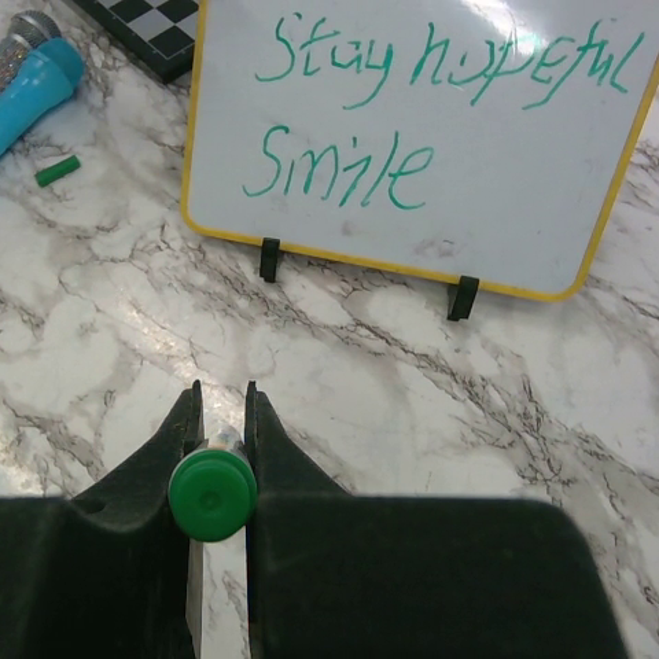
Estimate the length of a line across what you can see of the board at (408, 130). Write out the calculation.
True size ~ 29.7 cm
Opposite edges: (191, 111), (630, 151)
Apparent size = sqrt((630 - 191)**2 + (151 - 111)**2) = 441 px
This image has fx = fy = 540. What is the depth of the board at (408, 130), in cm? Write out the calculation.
Depth = focal length * true size / apparent size = 540 * 29.7 / 441 = 36.4 cm
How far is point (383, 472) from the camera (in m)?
0.363
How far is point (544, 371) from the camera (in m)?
0.386
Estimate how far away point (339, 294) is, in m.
0.421
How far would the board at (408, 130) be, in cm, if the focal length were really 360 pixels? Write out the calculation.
Depth = focal length * true size / apparent size = 360 * 29.7 / 441 = 24.2 cm
